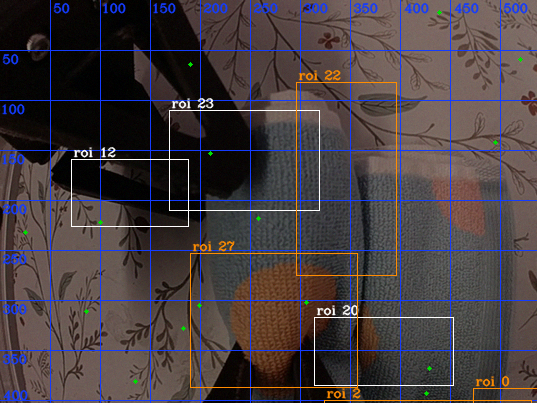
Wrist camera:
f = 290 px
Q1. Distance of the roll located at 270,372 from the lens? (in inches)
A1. Approximately 2.8 inches

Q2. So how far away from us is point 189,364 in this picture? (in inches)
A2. Approximately 4.8 inches

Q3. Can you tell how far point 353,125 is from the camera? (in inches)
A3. Approximately 5.0 inches

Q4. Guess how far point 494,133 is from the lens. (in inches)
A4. Approximately 4.3 inches

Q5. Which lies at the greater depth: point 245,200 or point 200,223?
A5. Point 200,223

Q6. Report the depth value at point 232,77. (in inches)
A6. Approximately 5.9 inches

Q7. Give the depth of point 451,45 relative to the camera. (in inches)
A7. Approximately 4.9 inches

